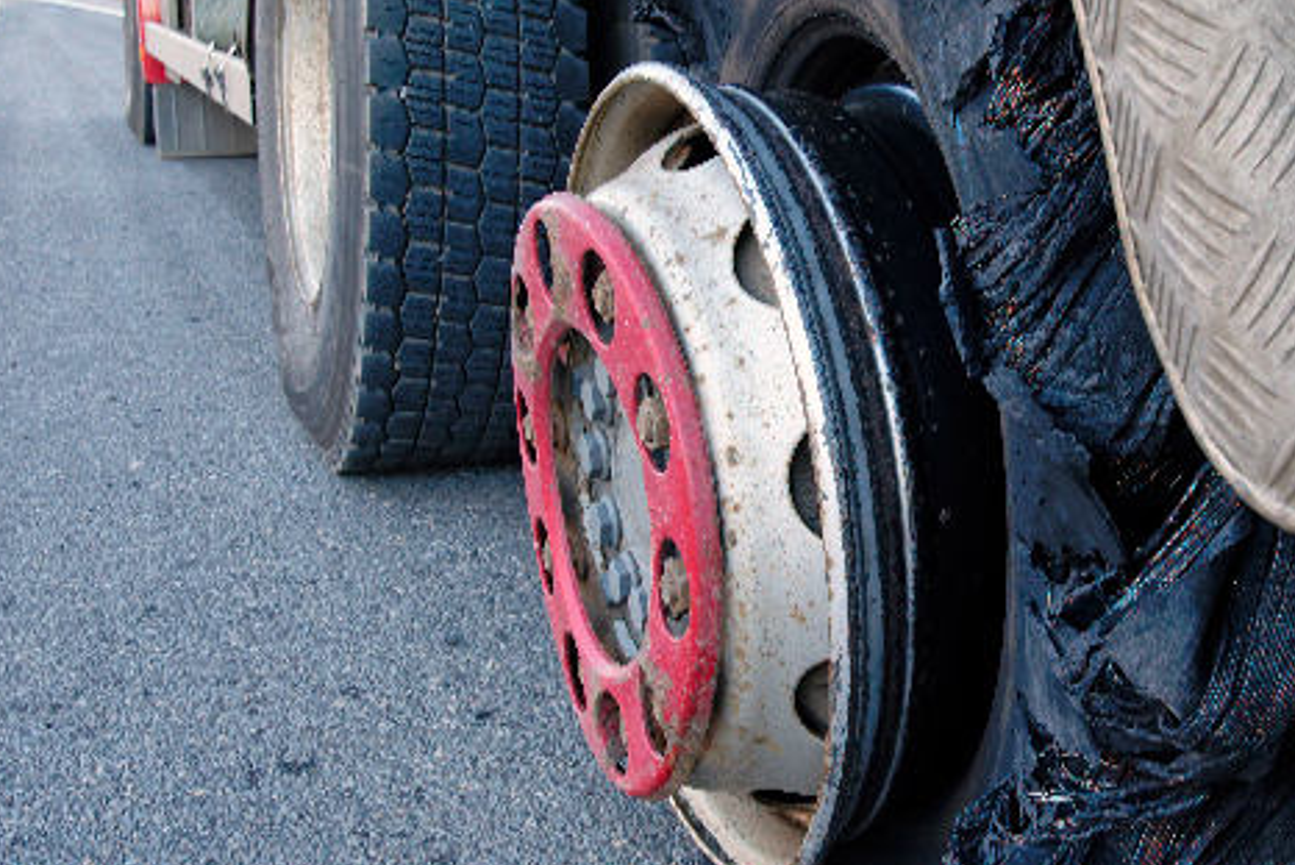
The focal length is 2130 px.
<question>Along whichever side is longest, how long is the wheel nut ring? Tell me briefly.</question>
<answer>I make the wheel nut ring about 0.48 meters.</answer>
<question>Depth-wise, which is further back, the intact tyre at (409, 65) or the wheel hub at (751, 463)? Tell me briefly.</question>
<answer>Looks like the intact tyre.</answer>
